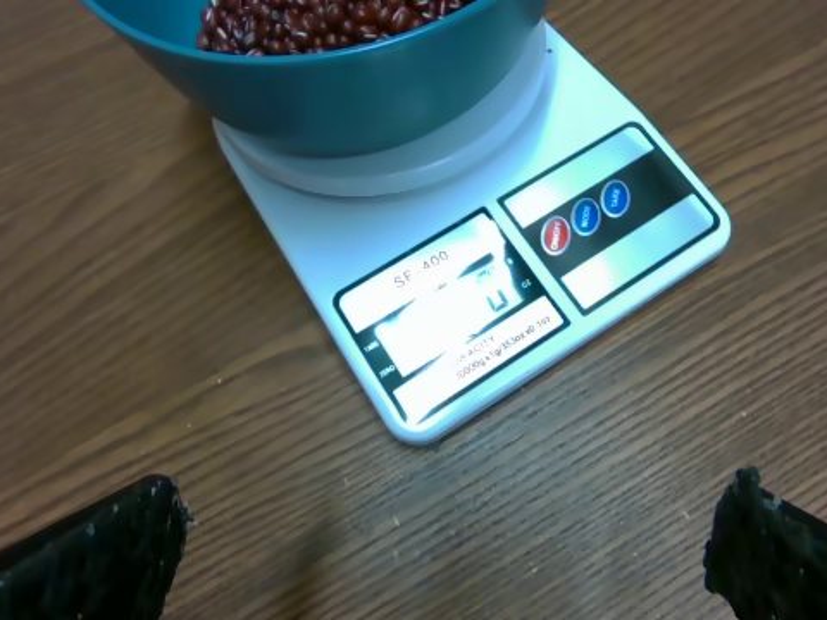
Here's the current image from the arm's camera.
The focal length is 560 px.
### If the end effector should aim straight at the bowl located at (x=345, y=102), what in-plane move is needed (centimetres)?
3.2 to the left; 5.6 up

### left/right + up/down from the tool axis to the scale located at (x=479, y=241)
I need it in centimetres.
0.9 to the right; 0.3 up

### Tell me how far the end effector's fingertips are from the display located at (x=445, y=316). I need it in centimetres.
11.2

### How far must the end effector move forward until its tips are level with the scale (centimetres)?
13.0

### Determine if the end effector, advanced 20 centimetres along its pointing direction, would still be short of the bowl. Write 1 for yes and 0 for no.
0

